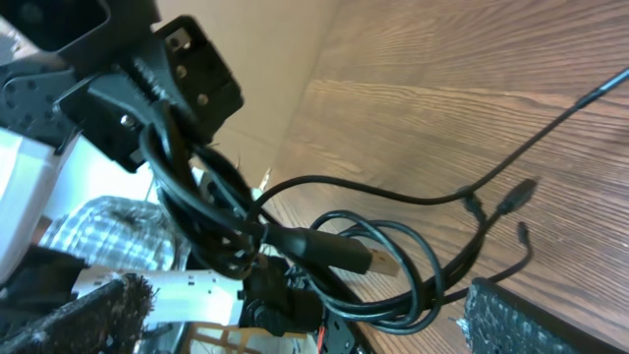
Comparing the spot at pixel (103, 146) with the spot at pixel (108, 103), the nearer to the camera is the spot at pixel (108, 103).
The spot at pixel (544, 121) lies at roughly 32.8cm from the camera.
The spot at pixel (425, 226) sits 41.8cm from the camera.
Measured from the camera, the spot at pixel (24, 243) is 30.7cm away.
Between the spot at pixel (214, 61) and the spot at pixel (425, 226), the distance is 32.8cm.
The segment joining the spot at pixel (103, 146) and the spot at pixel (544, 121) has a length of 39.7cm.
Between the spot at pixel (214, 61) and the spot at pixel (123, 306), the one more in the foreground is the spot at pixel (123, 306).
